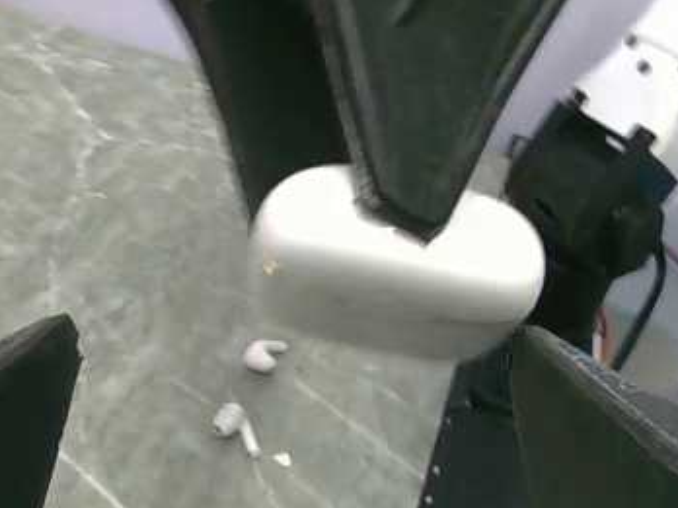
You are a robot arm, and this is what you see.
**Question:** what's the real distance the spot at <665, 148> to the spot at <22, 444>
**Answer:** Approximately 380 millimeters.

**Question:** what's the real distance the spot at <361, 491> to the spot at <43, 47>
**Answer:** Approximately 565 millimeters.

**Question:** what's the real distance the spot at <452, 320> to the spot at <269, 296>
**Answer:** Approximately 32 millimeters.

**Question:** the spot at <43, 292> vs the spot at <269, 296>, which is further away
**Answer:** The spot at <43, 292> is farther.

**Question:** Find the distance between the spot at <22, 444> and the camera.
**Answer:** About 120 millimeters.

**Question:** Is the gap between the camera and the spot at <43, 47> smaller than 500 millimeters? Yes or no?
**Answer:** no

